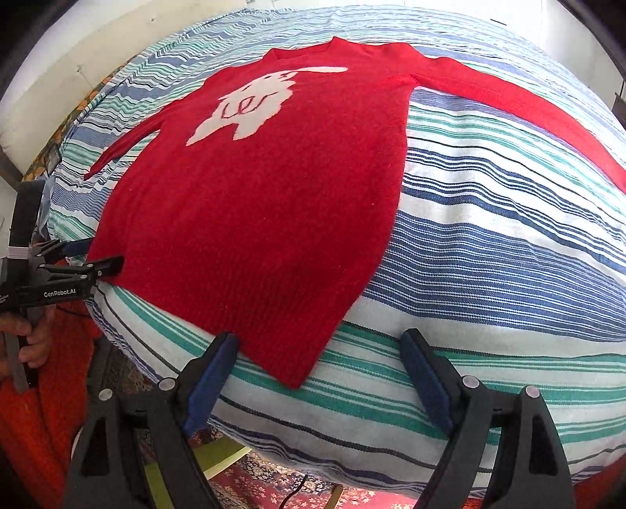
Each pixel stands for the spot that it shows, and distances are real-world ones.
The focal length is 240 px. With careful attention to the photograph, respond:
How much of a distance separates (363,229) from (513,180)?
0.417 feet

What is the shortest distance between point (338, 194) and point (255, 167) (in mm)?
73

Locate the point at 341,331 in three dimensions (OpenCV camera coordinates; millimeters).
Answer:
(12, 29, 112)

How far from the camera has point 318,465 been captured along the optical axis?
0.300 feet

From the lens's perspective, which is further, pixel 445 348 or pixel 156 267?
pixel 156 267

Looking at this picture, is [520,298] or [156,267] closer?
[520,298]

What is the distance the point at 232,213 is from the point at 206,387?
11.4 cm

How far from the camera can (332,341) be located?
0.362 feet

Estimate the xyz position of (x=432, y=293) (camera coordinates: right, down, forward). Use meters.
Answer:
(0.058, 0.012, 0.111)

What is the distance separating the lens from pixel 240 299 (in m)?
0.13

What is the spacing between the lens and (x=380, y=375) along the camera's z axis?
98mm

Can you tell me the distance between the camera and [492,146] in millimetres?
143

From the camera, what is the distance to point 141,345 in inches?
5.19

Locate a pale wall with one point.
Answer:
[58,70]

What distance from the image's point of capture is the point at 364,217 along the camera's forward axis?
134mm

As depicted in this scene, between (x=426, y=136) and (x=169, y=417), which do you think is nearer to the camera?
(x=169, y=417)

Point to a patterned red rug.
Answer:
(282, 481)

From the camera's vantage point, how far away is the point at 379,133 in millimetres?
163

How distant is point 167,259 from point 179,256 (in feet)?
0.04
